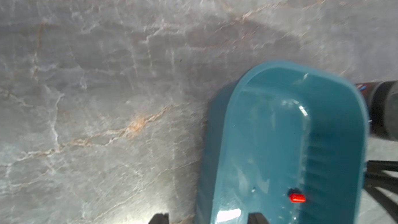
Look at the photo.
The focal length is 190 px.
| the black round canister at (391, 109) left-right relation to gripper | right |
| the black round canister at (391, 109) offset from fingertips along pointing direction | 14.0 cm |
